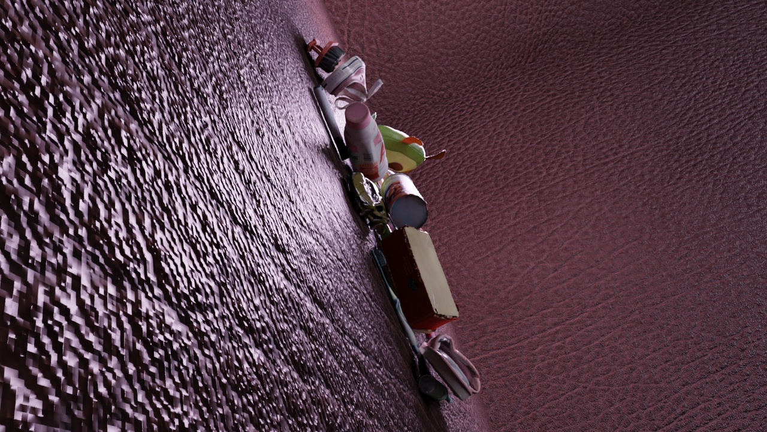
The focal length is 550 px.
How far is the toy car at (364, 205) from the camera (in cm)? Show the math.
Edges: (355, 172), (381, 231)
Physical size across the line of sight ≈ 10.5 cm
Apparent size = √((381 − 355)² + (231 − 172)²) = 64 px
Depth = focal length × physical size ÷ apparent size = 550 × 10.5 ÷ 64 = 90.2 cm
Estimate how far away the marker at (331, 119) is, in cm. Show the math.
Edges: (316, 86), (347, 159)
Physical size across the line of sight ≈ 13.3 cm
Apparent size = √((347 − 316)² + (159 − 86)²) = 79 px
Depth = focal length × physical size ÷ apparent size = 550 × 13.3 ÷ 79 = 92.6 cm
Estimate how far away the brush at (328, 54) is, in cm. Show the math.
Edges: (307, 51), (344, 51)
Physical size across the line of sight ≈ 7.6 cm
Apparent size = 344 − 307 = 37 px
Depth = focal length × physical size ÷ apparent size = 550 × 7.6 ÷ 37 = 113.0 cm
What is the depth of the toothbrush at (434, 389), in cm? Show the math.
Edges: (418, 379), (451, 400)
Physical size across the line of sight ≈ 6.1 cm
Apparent size = √((451 − 418)² + (400 − 379)²) = 39 px
Depth = focal length × physical size ÷ apparent size = 550 × 6.1 ÷ 39 = 86.0 cm
